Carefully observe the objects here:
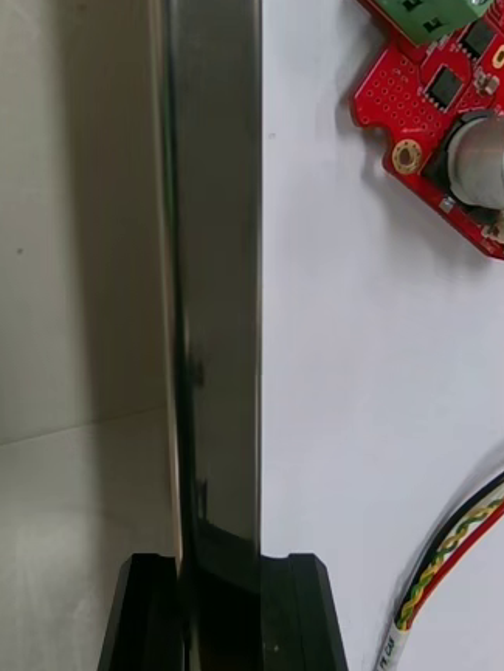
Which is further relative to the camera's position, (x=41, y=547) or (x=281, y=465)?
(x=281, y=465)

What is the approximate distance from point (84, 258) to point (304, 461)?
0.066m

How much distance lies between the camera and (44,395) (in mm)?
101

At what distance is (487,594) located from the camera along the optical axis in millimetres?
184

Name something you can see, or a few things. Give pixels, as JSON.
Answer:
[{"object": "circuit board", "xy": [489, 13]}]

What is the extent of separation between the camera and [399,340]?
13.5 centimetres

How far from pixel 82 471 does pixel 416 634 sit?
11.3cm

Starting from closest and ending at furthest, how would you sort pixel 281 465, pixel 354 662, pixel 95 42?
1. pixel 95 42
2. pixel 281 465
3. pixel 354 662

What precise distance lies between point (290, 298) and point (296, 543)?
58mm

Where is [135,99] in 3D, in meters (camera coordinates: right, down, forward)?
(-0.018, -0.036, 0.091)

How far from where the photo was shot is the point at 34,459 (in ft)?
0.341

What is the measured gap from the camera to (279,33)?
0.099 m

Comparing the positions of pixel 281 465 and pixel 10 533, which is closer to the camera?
pixel 10 533

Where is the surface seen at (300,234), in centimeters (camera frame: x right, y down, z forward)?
(0.9, -1.9, 11.4)

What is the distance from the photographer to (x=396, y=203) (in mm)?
122

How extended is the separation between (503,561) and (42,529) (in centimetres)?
13.4

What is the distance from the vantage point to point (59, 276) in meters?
0.095

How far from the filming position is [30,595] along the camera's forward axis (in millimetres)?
113
